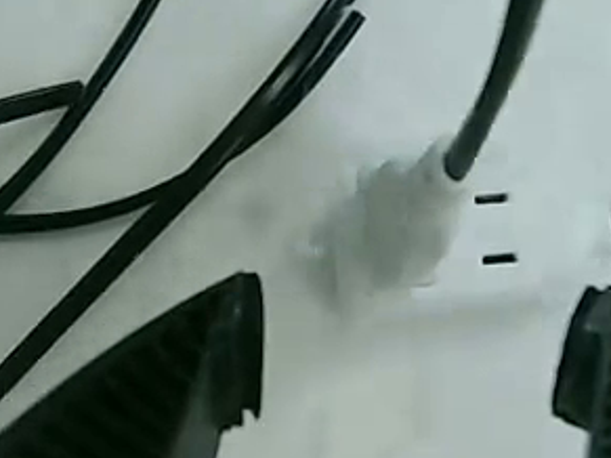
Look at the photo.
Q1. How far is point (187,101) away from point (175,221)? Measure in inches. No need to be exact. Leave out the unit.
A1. 1

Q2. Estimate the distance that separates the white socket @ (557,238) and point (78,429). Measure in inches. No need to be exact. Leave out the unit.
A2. 5

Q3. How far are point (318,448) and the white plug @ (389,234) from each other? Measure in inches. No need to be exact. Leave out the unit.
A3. 2

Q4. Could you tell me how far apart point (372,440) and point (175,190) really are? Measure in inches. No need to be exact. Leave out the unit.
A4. 3

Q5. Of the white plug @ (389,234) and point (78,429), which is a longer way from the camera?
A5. white plug @ (389,234)

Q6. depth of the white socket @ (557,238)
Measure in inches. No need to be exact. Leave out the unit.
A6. 8

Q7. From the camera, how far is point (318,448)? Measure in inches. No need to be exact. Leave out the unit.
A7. 8

